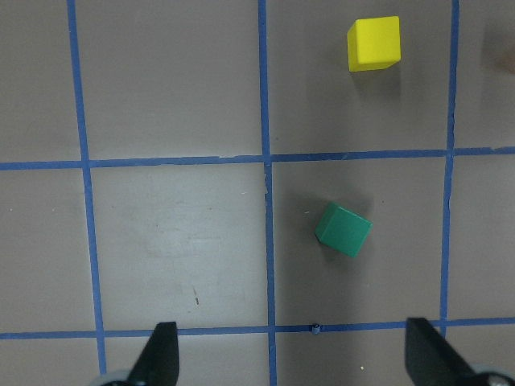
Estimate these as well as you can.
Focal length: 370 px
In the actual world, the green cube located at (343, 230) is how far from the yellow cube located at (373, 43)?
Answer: The vector from the green cube located at (343, 230) to the yellow cube located at (373, 43) has a length of 22.0cm.
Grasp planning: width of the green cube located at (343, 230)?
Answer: A grasp on the green cube located at (343, 230) requires a jaw opening of about 6.1cm.
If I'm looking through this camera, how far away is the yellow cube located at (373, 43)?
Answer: The z-distance from the camera to the yellow cube located at (373, 43) is 42.6cm.
